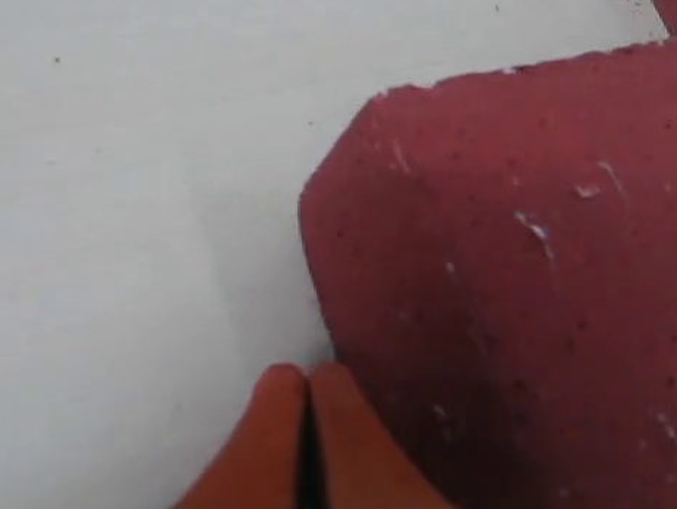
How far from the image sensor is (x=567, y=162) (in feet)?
0.382

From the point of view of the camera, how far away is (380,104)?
11.9cm

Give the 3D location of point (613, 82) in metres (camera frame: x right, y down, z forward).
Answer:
(0.048, -0.030, 0.129)

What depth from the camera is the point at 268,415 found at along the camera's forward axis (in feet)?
0.318

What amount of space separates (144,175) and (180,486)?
6.3 centimetres

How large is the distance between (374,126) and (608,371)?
51 millimetres

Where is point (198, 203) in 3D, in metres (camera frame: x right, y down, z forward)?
(-0.030, -0.011, 0.153)

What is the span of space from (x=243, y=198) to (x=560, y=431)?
0.082m

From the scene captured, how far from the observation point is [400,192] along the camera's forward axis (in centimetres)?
11.6

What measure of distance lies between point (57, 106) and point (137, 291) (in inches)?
1.70

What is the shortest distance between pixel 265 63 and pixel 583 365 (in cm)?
10.3

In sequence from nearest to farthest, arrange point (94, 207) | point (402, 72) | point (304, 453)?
1. point (304, 453)
2. point (94, 207)
3. point (402, 72)

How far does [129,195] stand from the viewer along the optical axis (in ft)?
0.486

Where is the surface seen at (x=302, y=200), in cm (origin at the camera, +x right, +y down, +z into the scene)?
(-0.8, -1.2, 15.5)

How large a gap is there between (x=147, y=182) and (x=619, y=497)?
0.104m

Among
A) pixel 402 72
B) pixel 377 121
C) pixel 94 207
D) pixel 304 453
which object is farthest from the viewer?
pixel 402 72

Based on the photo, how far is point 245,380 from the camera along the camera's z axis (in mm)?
145

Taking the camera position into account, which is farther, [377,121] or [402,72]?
[402,72]

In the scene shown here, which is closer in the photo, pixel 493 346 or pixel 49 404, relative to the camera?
pixel 493 346

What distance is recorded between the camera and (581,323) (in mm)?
108

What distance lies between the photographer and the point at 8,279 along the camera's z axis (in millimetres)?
134

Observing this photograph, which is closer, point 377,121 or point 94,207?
point 377,121

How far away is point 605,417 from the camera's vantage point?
4.14 inches
